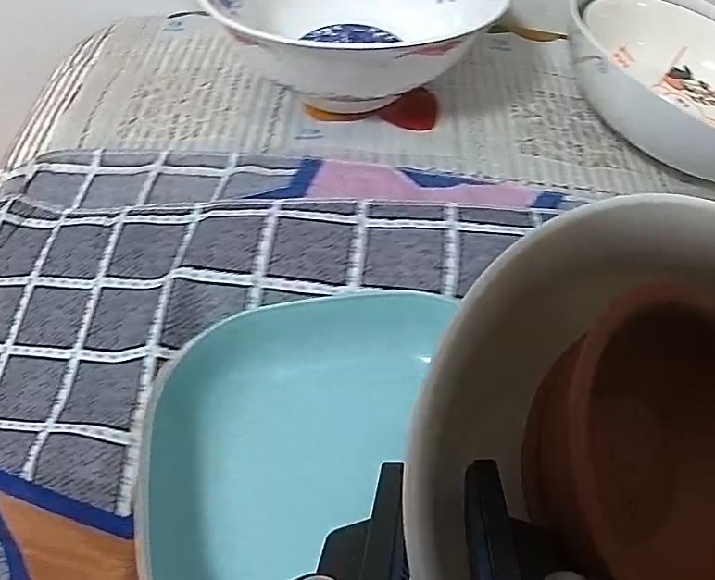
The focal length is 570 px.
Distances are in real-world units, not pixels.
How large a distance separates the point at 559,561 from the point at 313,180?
0.243 metres

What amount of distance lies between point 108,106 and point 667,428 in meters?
0.360

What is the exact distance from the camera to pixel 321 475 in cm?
21.1

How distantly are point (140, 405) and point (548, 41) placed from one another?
38.5 centimetres

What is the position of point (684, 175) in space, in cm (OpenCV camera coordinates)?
(21.3, -8.1, 32.8)

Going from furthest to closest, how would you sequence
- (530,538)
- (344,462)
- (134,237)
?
(134,237) > (344,462) > (530,538)

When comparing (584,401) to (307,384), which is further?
(307,384)

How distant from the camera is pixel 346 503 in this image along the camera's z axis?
0.205 m

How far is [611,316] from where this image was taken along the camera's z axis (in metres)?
0.097

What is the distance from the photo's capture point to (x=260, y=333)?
22.3cm

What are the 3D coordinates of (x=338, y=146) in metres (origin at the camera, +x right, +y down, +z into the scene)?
(-0.012, -0.082, 0.321)

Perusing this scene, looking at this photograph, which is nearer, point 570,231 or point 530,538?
point 530,538

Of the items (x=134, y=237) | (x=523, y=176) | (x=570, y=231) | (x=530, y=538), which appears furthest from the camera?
(x=523, y=176)

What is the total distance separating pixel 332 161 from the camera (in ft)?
1.005

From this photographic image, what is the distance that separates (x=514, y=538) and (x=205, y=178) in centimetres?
26.1

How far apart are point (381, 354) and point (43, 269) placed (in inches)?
7.16

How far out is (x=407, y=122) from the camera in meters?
0.337

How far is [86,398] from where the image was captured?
22.2 centimetres

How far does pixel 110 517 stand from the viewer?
193mm

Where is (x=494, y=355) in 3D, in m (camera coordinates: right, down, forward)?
(0.027, 0.013, 0.110)

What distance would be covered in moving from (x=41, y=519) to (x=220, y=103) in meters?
0.260

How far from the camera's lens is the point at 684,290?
0.106 metres

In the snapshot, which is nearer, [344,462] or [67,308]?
[344,462]
